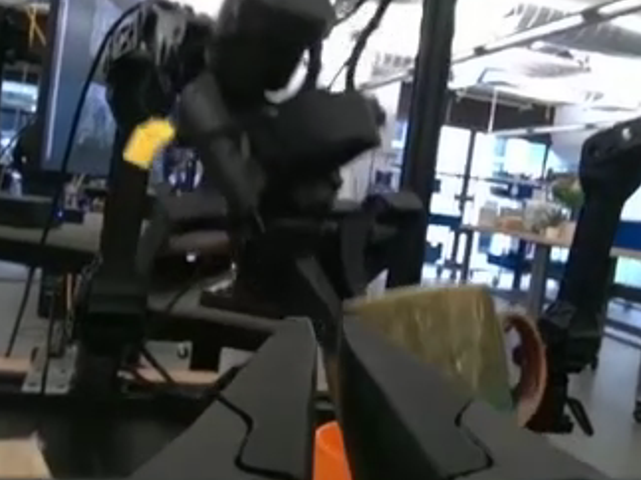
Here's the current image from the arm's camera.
Give me the range from the camera to the point at (304, 479).
6.2 centimetres
What is the distance between the camera and the point at (288, 272)?
35.6 centimetres
i need the depth for the point at (318, 270)
36.8 centimetres
What is the distance between the camera and the point at (465, 92)?
539.5 centimetres
Which has the lower depth value, the point at (231, 449) or the point at (189, 34)?
the point at (231, 449)
What is the depth value of the point at (46, 419)?
68.0 centimetres
Find the real distance, not the image one, between the point at (288, 272) and the point at (46, 419).
46.5 centimetres
Determine the distance from the point at (465, 92) to the point at (304, 479).
560.0 centimetres
